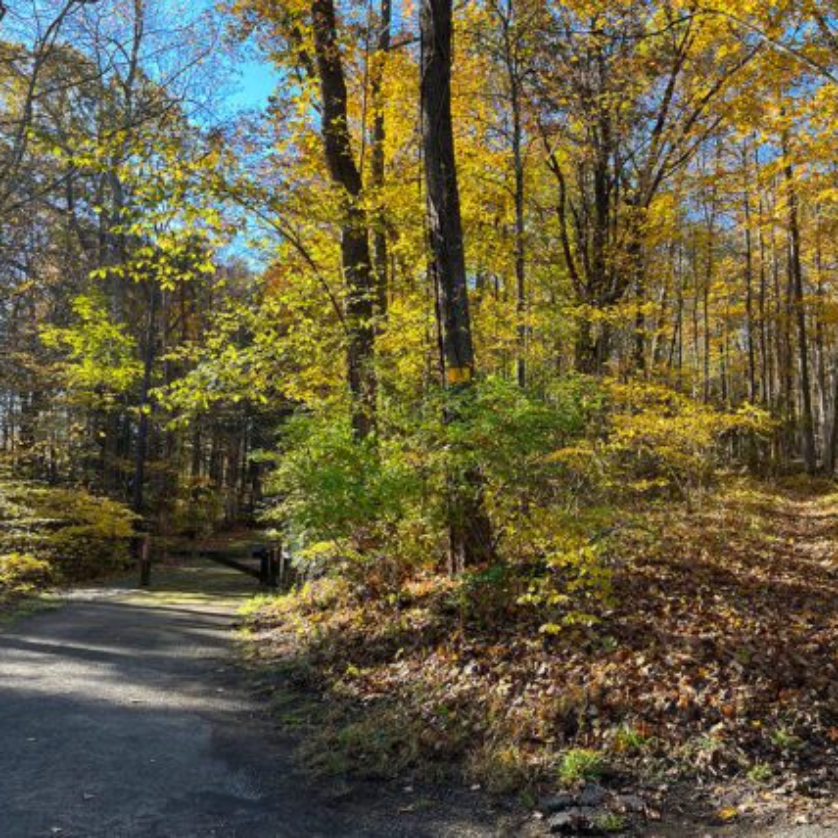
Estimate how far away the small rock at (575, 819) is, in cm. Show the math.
Opposite edges: (546, 822), (594, 822)
True span ≈ 27.2 cm
Span in pixels = 594 - 546 = 48 px
Focal length ≈ 650 px
Depth = focal length * true span / span in pixels = 650 * 27.2 / 48 = 368.3 cm
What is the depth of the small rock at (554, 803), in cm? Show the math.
Opposite edges: (536, 809), (576, 798)
True span ≈ 24.3 cm
Span in pixels = sqrt((576 - 536)^2 + (809 - 798)^2) = 41 px
Depth = focal length * true span / span in pixels = 650 * 24.3 / 41 = 385.2 cm
